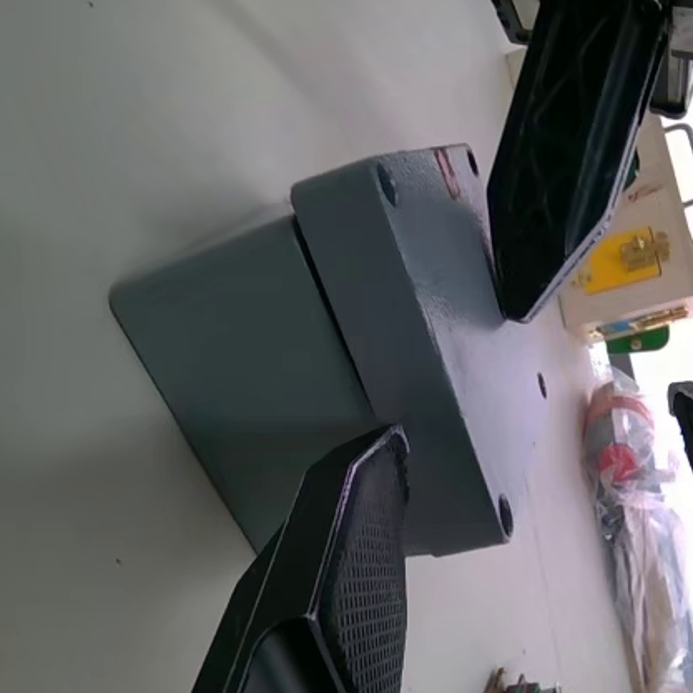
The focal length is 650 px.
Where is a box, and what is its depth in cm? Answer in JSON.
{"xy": [225, 379], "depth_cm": 10.9}
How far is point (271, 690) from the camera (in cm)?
6.1
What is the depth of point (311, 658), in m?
0.064
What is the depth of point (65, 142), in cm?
9.8
